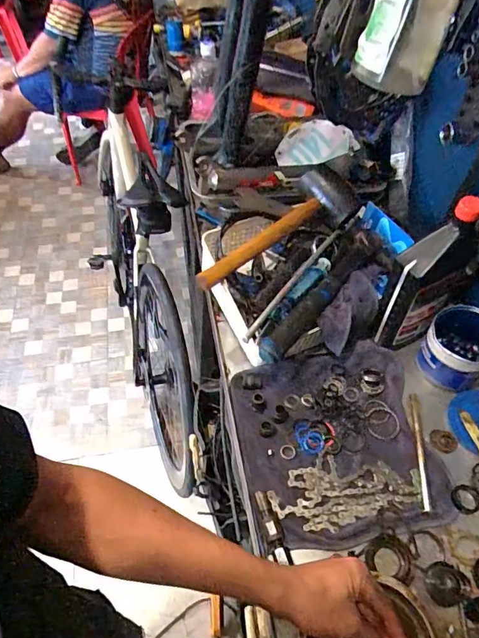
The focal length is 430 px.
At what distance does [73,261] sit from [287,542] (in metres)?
1.768

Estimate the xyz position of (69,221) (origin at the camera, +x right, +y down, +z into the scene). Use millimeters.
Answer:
(-829, -476, 2127)

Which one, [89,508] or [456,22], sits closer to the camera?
[89,508]

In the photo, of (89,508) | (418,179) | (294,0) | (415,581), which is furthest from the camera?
(294,0)

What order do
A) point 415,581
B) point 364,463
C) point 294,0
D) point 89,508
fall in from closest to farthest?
1. point 89,508
2. point 415,581
3. point 364,463
4. point 294,0

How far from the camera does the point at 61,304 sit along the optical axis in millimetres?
1861

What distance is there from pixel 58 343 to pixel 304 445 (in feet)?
4.579

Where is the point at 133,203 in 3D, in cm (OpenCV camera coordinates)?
(-23.8, -25.9, 97.9)

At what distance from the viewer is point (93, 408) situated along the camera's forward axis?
159.5 cm

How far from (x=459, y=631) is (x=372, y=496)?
16.7cm

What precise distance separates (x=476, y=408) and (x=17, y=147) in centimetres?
259.3

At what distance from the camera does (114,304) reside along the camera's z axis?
1873 mm

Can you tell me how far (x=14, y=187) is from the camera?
7.545 feet

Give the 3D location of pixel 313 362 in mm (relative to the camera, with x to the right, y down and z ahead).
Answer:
(120, 71, 709)

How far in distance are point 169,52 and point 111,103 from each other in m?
0.312

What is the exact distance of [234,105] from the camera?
797 millimetres

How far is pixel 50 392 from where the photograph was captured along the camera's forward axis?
5.273ft

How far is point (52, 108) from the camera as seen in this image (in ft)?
6.389

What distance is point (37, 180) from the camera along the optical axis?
7.671 ft

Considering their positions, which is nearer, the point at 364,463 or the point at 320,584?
the point at 320,584

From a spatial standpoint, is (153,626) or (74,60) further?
(74,60)

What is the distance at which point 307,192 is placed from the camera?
78.9cm

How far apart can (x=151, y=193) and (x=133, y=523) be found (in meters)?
0.753
